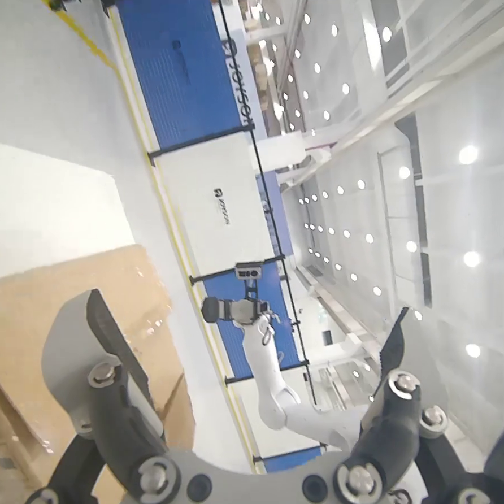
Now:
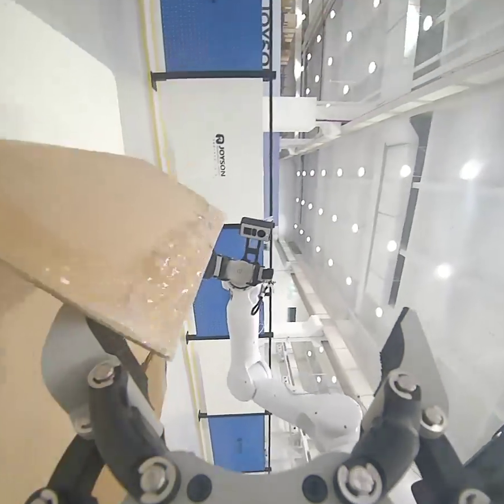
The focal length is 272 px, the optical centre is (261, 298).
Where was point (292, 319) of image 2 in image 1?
[329, 342]
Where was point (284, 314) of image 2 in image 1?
[319, 339]
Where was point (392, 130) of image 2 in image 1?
[380, 139]
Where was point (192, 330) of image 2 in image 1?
[230, 373]
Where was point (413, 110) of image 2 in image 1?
[395, 116]
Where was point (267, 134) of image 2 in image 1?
[259, 177]
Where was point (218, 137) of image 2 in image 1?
[217, 191]
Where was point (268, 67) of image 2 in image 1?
[250, 118]
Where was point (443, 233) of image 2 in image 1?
[459, 221]
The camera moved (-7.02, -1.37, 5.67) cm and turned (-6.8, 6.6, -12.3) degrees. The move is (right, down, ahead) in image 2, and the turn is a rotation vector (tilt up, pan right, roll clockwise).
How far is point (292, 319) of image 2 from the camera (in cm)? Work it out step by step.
Match in image 1: (329, 342)
Lens distortion: small
With the camera's turn undone = (329, 342) rotated by (6.8, -6.6, 12.3) degrees = (289, 319)
Parallax in x = 289 − 292 = -3 px, too small to triangulate
Depth ≈ 694.8 cm
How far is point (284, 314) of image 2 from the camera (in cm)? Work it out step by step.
Match in image 1: (319, 339)
Lens distortion: small
With the camera's turn undone = (319, 339) rotated by (6.8, -6.6, 12.3) degrees = (280, 314)
Parallax in x = 280 − 284 = -4 px, too small to triangulate
Depth ≈ 694.1 cm
